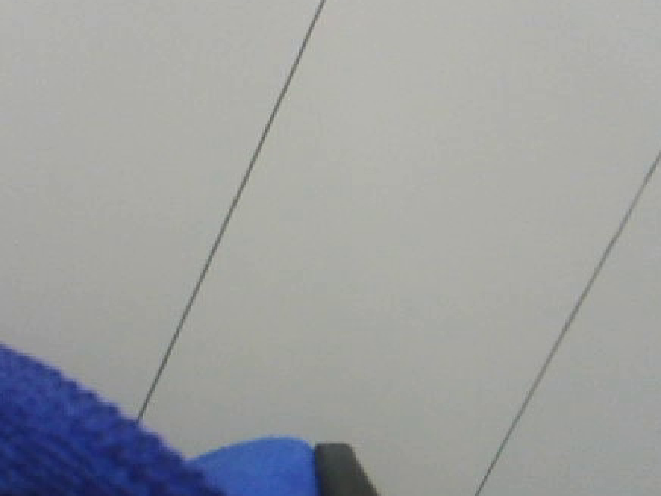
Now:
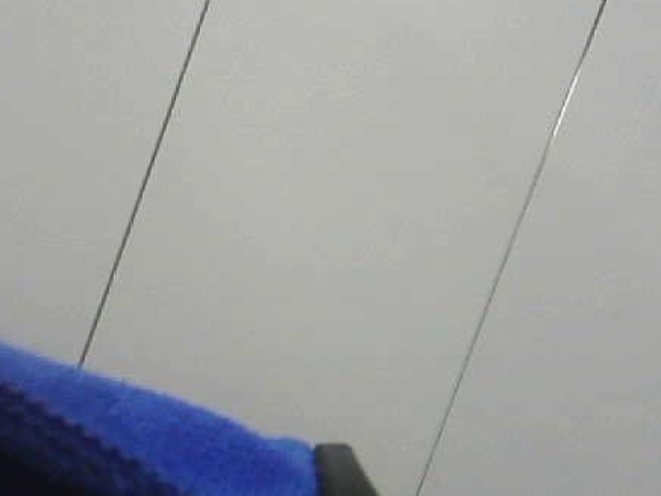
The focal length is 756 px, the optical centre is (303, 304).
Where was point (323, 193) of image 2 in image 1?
[436, 156]
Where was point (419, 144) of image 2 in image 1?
[538, 113]
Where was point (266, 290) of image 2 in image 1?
[370, 246]
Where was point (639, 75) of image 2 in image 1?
out of view
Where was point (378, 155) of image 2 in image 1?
[495, 121]
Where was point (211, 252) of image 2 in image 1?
[320, 205]
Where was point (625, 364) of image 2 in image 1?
out of view
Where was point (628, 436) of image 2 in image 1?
out of view
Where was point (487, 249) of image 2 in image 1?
[597, 224]
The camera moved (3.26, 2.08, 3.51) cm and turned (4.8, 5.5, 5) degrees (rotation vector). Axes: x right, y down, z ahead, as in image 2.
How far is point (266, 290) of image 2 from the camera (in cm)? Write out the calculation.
Same point in image 1: (370, 246)
Lens distortion: small
Without the rotation = (370, 246) rotated by (-4.8, -5.5, -5) degrees = (295, 307)
Disparity in x = 295 - 266 = 29 px
Pixels from centre = 295 - 303 = -8 px
Depth = (focal length * move right - pixels from centre * move ahead) / disparity = (756 * 3.26 - (-8) * 3.51) / 29 = (2464.56 - (-28.08)) / 29 = 2492.64 / 29 = 86.0 cm
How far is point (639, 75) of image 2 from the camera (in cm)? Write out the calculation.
Same point in image 1: out of view, so can't triangulate
Estimated depth ~ 82.4 cm
